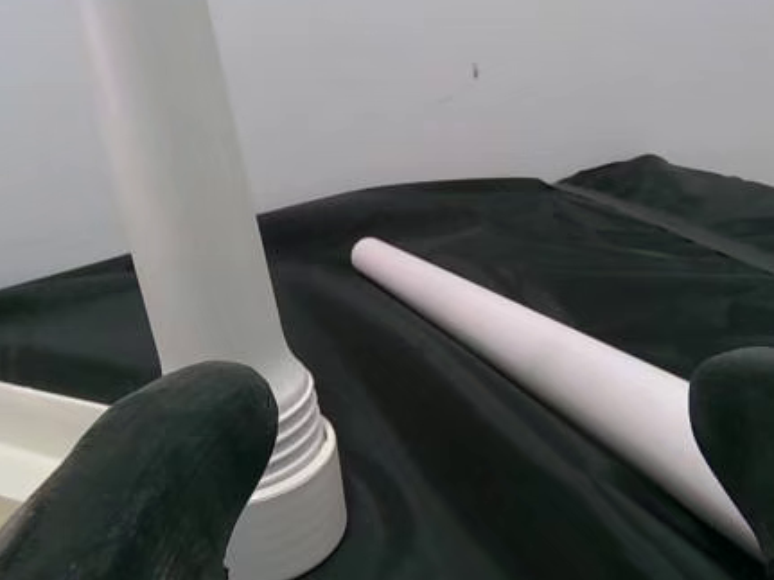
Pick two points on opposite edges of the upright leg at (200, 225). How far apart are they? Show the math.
Physical span ≈ 3.9 cm
Endpoints: (129, 245), (254, 211)
Span in the image = √((254 − 129)² + (245 − 211)²) = 130 px
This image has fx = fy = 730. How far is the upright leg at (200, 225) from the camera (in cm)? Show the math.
Distance = focal length × physical span / span in the image = 730 × 3.9 / 130 = 21.9 cm
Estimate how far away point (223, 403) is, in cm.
8.7
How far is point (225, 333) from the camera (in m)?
0.230
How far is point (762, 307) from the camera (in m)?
0.407
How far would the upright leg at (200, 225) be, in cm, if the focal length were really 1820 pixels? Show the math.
Distance = focal length × physical span / span in the image = 1820 × 3.9 / 130 = 54.6 cm
